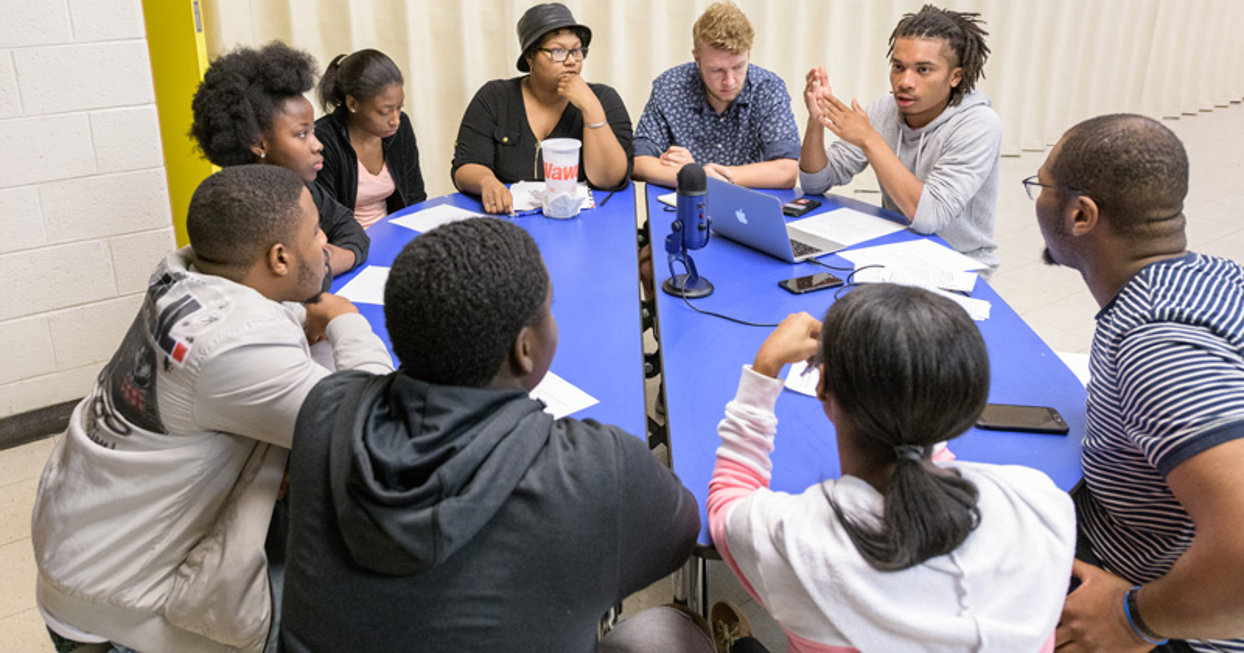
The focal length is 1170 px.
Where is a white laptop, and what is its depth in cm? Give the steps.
Location: (762, 224)
Endpoints: (709, 196), (823, 255)
Apparent size = sqrt((823 - 709)^2 + (255 - 196)^2) = 128 px
True size ≈ 29.0 cm
Depth = focal length * true size / apparent size = 1170 * 29.0 / 128 = 265.1 cm
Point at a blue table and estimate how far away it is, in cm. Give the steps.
Location: (801, 415)
Endpoints: (661, 335), (1081, 412)
Apparent size = sqrt((1081 - 661)^2 + (412 - 335)^2) = 427 px
True size ≈ 76.5 cm
Depth = focal length * true size / apparent size = 1170 * 76.5 / 427 = 209.6 cm
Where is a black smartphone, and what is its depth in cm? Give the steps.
Location: (1022, 419)
Endpoints: (981, 415), (1065, 422)
Apparent size = sqrt((1065 - 981)^2 + (422 - 415)^2) = 84 px
True size ≈ 14.1 cm
Depth = focal length * true size / apparent size = 1170 * 14.1 / 84 = 196.4 cm
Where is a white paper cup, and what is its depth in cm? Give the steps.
Location: (560, 176)
Endpoints: (560, 139), (560, 216)
Apparent size = 216 - 139 = 77 px
True size ≈ 19.2 cm
Depth = focal length * true size / apparent size = 1170 * 19.2 / 77 = 291.7 cm
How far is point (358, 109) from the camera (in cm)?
299.2
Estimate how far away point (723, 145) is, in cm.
342.7
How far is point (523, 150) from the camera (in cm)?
330.6
